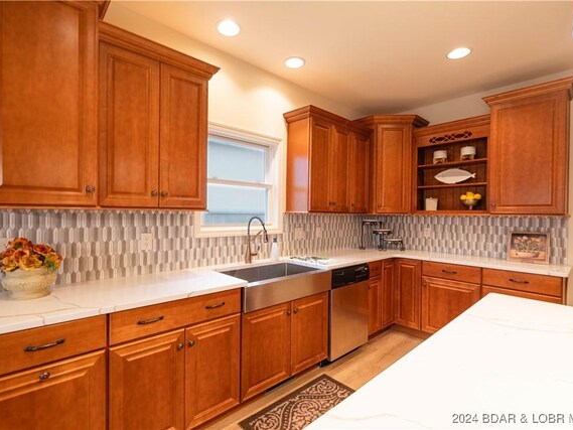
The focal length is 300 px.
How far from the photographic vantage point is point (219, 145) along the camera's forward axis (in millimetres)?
2626

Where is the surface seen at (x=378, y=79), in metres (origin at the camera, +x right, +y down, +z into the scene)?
(0.93, -1.38, 3.07)

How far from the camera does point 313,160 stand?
293 centimetres

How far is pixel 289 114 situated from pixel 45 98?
6.77 feet

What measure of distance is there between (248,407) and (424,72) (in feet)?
10.8

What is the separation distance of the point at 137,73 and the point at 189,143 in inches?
19.7

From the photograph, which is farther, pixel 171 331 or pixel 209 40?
pixel 209 40

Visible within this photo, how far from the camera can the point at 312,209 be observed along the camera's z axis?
2.91 metres

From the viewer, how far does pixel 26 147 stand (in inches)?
53.6

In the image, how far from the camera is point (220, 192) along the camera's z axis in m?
2.66

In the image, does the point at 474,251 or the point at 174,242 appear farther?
the point at 474,251

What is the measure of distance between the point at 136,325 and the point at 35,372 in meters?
0.42

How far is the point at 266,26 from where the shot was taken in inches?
85.4

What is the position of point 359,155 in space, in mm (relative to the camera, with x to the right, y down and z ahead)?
(834, -690, 3489)

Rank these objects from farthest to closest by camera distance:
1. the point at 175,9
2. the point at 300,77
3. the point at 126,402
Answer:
1. the point at 300,77
2. the point at 175,9
3. the point at 126,402

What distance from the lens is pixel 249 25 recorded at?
2163mm

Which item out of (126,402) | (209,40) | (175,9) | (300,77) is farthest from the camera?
(300,77)

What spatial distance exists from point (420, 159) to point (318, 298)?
233cm

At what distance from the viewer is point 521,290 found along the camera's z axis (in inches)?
106

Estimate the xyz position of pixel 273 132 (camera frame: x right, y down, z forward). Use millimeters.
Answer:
(-136, -824, 2958)

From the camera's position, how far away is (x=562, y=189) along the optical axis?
2683 mm

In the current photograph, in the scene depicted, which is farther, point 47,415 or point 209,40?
point 209,40

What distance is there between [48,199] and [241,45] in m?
1.84
